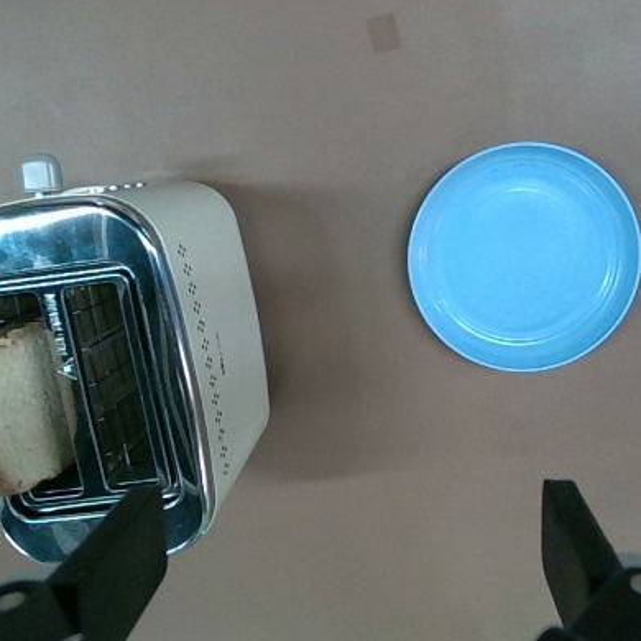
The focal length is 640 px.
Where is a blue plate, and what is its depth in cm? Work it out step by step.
Pixel: (526, 237)
Edge pixels: (525, 143), (525, 370)
Span in the image = 370 - 143 = 227 px
True span ≈ 19.9 cm
Distance from the camera = focal length * true span / span in the image = 640 * 19.9 / 227 = 56.1 cm
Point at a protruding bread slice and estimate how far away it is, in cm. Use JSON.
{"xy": [10, 403], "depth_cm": 38.6}
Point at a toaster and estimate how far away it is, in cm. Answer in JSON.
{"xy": [132, 270], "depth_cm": 39.1}
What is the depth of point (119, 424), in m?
0.429
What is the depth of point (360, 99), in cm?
54.8
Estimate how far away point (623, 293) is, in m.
0.553
